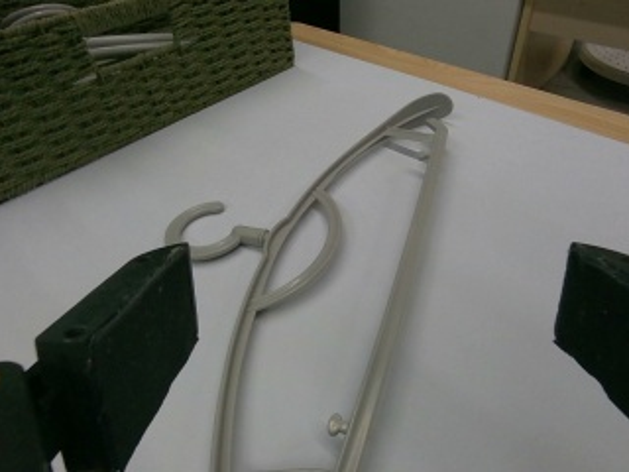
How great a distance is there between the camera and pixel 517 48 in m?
1.334

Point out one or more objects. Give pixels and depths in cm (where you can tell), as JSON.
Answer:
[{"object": "basket", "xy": [69, 89], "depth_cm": 37.0}, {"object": "hanger", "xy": [315, 244]}]

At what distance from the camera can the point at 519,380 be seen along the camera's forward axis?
0.221 m

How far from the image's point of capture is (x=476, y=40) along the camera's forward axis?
140.3 centimetres

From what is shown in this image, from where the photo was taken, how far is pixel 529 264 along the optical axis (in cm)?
27.7

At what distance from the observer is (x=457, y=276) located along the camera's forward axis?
27.5 centimetres

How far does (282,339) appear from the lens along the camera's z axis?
254 mm

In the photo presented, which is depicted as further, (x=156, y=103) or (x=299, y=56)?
(x=299, y=56)

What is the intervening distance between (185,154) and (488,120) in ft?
0.957

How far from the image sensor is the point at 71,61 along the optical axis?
14.27 inches

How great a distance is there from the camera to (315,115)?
1.447 ft

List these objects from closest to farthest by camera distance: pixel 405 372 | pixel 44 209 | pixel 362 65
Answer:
pixel 405 372 → pixel 44 209 → pixel 362 65

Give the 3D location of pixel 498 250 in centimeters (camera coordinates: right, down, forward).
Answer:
(12.7, 1.0, 28.8)

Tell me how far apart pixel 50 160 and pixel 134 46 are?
0.418 ft

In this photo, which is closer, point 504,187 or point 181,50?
point 504,187

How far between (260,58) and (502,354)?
0.410 meters

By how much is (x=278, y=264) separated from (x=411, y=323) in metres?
0.099

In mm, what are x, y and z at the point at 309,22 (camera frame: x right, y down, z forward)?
(-15, -759, 1516)
